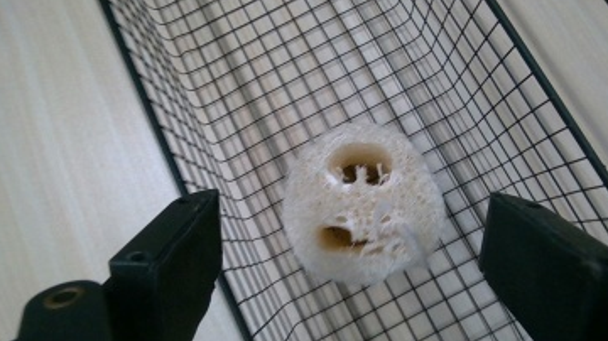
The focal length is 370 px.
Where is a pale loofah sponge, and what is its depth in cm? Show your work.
Pixel: (363, 210)
Endpoints: (332, 132), (387, 276)
Apparent size = √((387 − 332)² + (276 − 132)²) = 154 px
Real size ≈ 5.7 cm
Distance = focal length × real size / apparent size = 370 × 5.7 / 154 = 13.7 cm
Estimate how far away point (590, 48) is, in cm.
21.7
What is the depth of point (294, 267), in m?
0.214
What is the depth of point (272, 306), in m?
0.211
